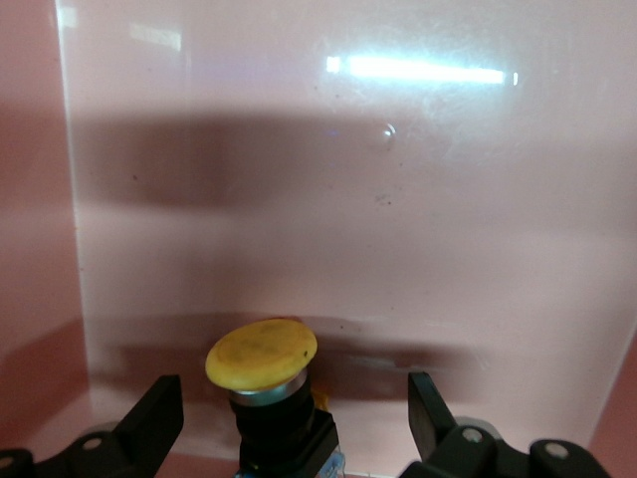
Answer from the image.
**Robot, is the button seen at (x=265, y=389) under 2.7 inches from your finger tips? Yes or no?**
yes

